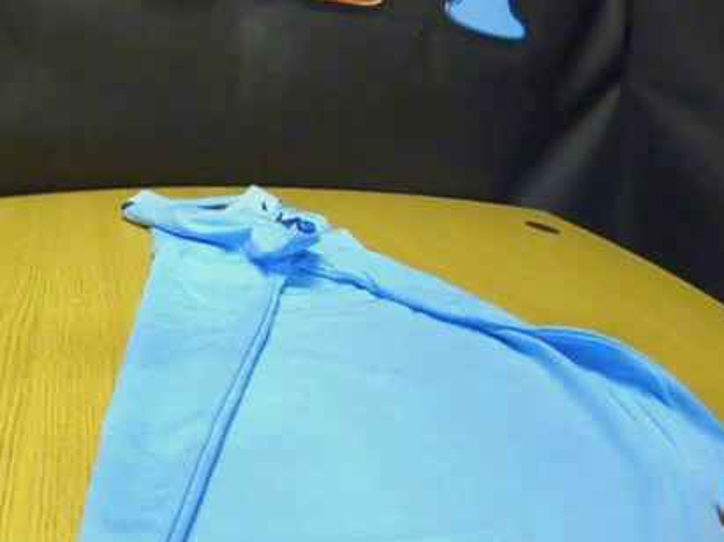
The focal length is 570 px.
How long would a straight line from the spot at (448, 194) to the light blue polo shirt at (381, 477) be (inches)? Digits only.
Answer: 29
From where the camera stands, is the spot at (208, 490) or the spot at (367, 336) closer?
Answer: spot at (208, 490)
What distance separates the spot at (448, 194) from the camera (inches)? Digits only.
Answer: 35
Which object has the greater depth, the light blue polo shirt at (381, 477) or the spot at (226, 234)?
Answer: spot at (226, 234)
